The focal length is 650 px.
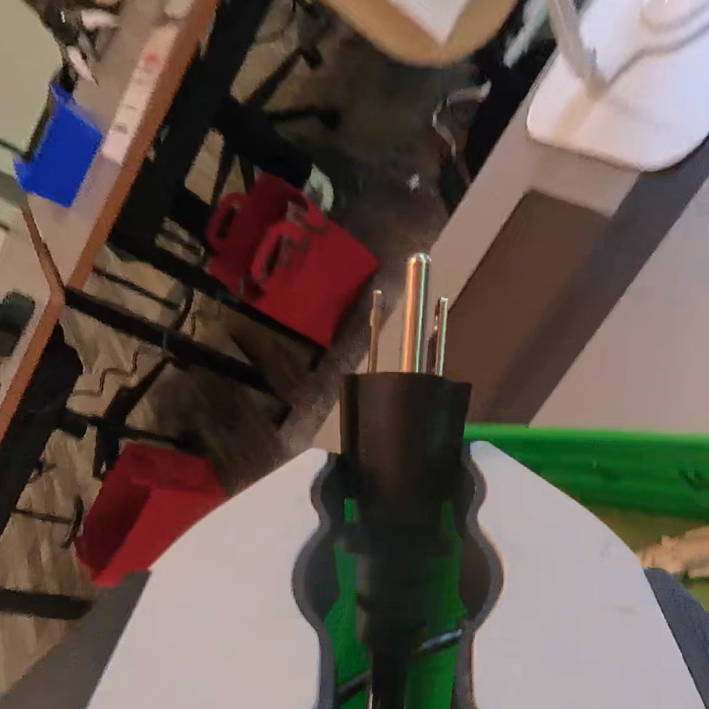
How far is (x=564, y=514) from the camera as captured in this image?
0.101m

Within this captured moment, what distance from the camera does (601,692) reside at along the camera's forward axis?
67 mm

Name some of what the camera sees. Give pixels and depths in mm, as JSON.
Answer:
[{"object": "black three-prong plug", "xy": [404, 431], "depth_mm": 122}, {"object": "white plug", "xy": [707, 553], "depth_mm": 293}]

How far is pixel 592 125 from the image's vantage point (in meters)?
0.503

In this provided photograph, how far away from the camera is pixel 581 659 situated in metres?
0.072

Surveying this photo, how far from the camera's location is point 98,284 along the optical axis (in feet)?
12.802

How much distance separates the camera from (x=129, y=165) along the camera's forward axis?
1502 mm

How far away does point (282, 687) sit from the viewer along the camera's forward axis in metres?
0.070

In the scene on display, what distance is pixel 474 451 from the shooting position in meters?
0.122
